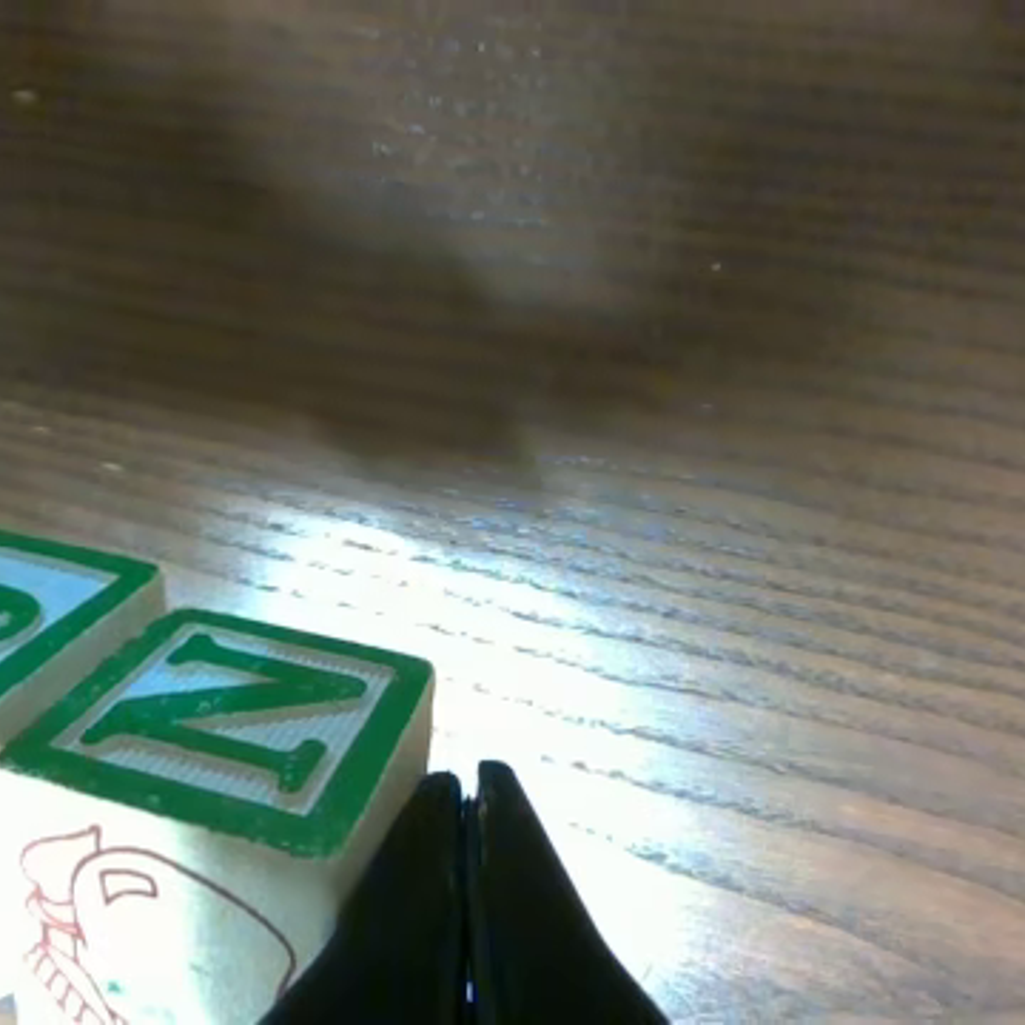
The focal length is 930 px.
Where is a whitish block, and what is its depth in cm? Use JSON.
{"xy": [217, 770], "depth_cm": 8.2}
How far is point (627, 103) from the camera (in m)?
0.124
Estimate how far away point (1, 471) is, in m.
0.153
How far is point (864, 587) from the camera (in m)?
0.133
